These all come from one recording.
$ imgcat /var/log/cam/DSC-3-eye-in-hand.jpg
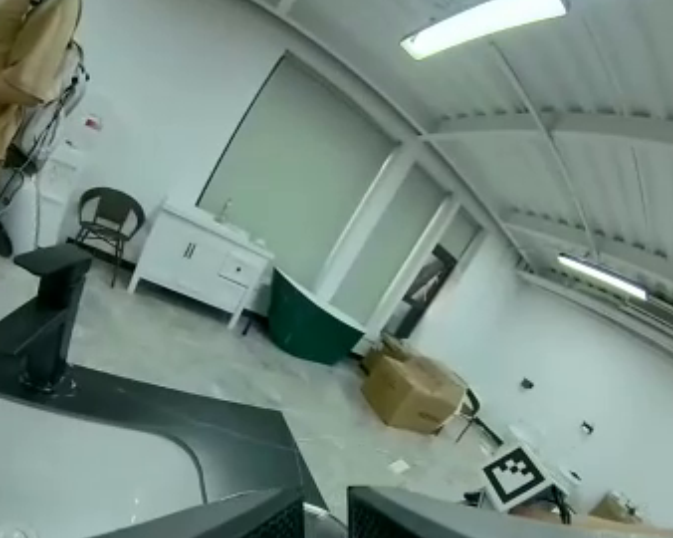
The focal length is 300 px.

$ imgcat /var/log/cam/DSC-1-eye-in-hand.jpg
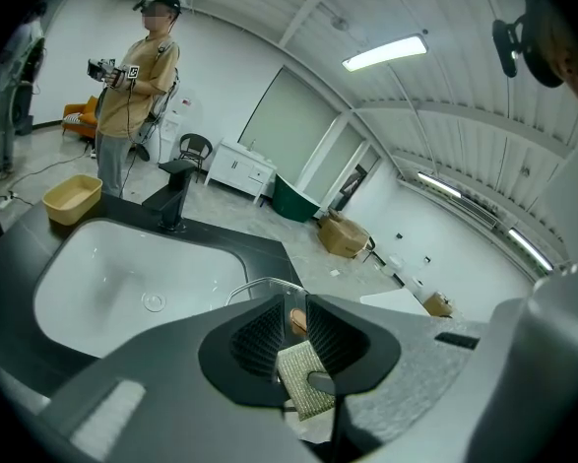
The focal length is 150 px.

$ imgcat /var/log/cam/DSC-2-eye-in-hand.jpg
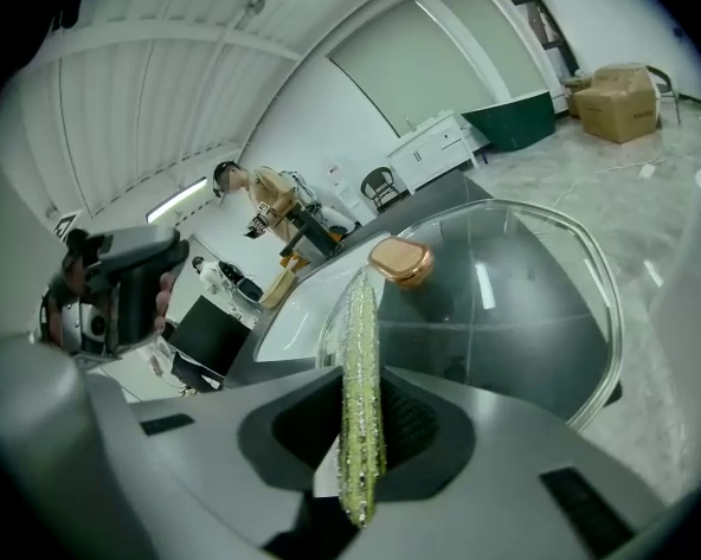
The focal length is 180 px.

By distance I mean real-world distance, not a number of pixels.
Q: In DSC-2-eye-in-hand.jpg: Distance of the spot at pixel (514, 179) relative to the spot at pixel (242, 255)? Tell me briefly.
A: Approximately 536 cm.
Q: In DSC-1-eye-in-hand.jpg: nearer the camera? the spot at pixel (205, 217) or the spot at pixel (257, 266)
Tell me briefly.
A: The spot at pixel (257, 266) is nearer.
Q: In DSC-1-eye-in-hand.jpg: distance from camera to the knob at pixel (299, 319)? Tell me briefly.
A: It's 27 cm away.
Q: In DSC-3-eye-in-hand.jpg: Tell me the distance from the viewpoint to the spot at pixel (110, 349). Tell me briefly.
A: Around 144 cm.
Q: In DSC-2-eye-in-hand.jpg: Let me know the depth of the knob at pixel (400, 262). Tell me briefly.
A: It's roughly 13 cm from the lens.
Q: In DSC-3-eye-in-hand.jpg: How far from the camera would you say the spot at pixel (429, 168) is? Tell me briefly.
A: I'd estimate 367 cm.
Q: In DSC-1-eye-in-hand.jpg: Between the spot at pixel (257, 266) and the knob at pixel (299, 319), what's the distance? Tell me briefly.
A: 22 cm or so.
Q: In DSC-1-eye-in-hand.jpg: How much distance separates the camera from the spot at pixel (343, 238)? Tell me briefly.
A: The spot at pixel (343, 238) sits about 265 cm away.
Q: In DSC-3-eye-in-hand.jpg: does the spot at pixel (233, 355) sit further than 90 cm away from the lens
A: Yes
